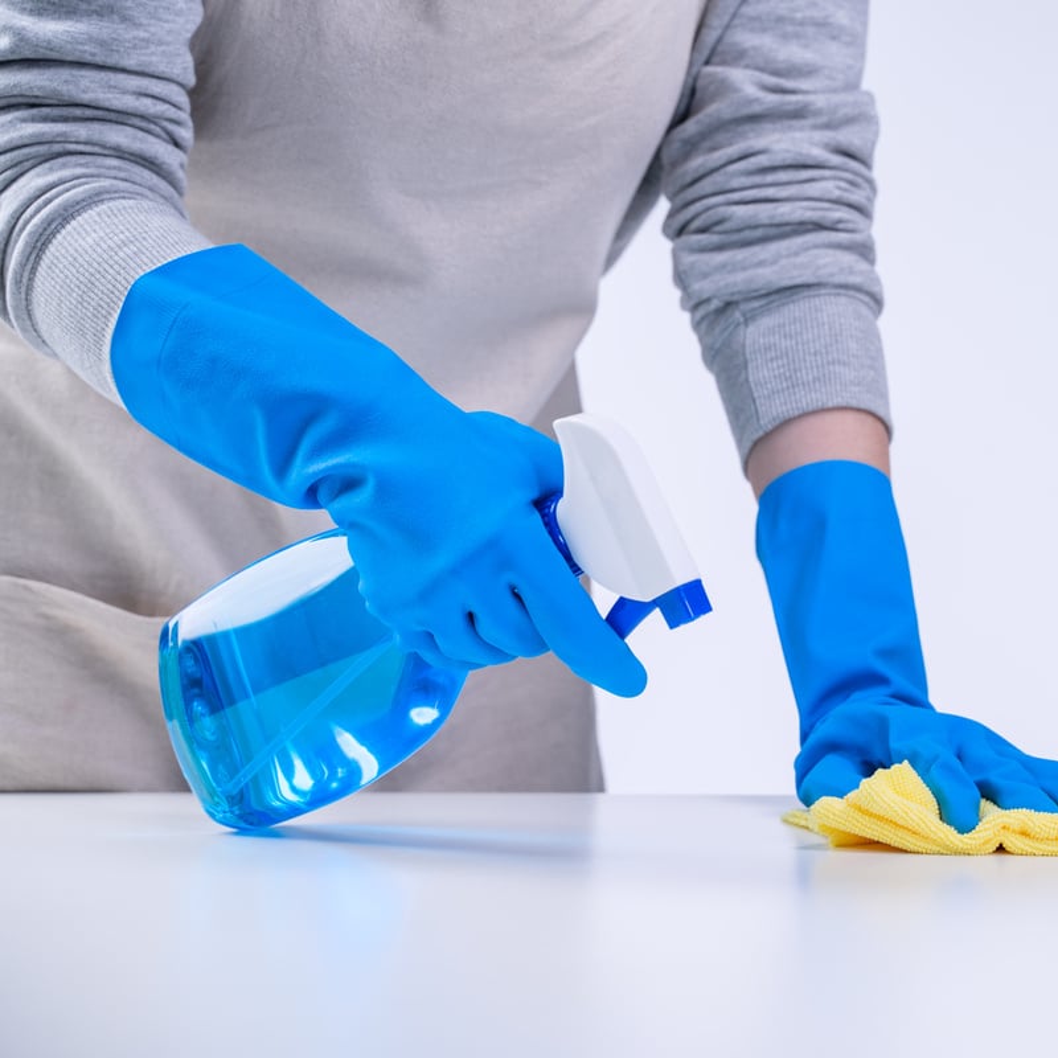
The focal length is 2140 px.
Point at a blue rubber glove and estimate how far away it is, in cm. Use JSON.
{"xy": [363, 460], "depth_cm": 91.4}
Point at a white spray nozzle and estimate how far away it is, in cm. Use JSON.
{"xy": [622, 523], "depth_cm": 85.3}
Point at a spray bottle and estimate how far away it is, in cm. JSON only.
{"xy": [351, 676], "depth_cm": 95.7}
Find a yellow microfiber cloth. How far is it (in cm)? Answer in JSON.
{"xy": [999, 827], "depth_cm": 92.3}
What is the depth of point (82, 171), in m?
1.016
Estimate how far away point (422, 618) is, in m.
0.893
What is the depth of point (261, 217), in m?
1.247
